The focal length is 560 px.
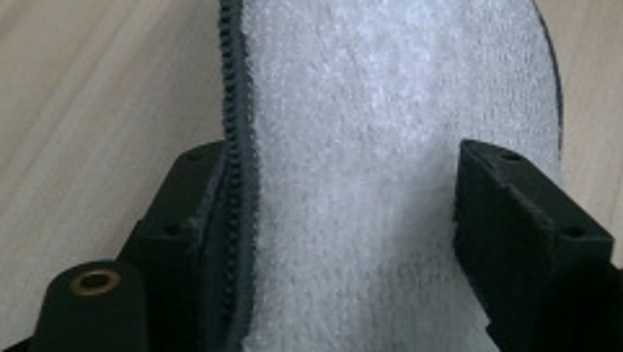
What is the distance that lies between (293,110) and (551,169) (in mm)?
69

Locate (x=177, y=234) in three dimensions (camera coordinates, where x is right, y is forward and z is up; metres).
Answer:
(-0.017, 0.072, -0.007)

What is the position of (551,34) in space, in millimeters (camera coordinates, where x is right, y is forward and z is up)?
(70, 164, 41)

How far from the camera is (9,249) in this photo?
127 millimetres

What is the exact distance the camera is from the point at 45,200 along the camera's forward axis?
13.1 cm

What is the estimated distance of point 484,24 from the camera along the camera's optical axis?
0.140 m

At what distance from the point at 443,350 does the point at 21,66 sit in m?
0.121

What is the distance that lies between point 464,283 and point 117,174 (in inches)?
3.30

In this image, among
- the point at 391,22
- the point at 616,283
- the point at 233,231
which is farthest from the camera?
the point at 391,22

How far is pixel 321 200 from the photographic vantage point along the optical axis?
9.7 cm

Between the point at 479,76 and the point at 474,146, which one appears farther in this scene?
the point at 479,76

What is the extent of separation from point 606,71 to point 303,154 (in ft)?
0.364

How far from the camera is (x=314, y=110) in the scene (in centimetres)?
10.2

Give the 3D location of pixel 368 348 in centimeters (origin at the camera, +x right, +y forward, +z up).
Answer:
(0.9, 9.2, -2.8)

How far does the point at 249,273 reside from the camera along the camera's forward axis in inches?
3.48

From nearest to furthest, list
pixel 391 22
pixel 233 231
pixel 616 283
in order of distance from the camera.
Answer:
pixel 616 283 → pixel 233 231 → pixel 391 22

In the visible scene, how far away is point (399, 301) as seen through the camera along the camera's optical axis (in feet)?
0.316

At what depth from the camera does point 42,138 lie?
136 millimetres

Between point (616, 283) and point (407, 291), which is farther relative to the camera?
point (407, 291)

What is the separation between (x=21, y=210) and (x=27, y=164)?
0.012 metres

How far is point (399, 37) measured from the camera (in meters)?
0.121

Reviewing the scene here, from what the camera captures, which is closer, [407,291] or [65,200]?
[407,291]

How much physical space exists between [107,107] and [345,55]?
0.066 meters
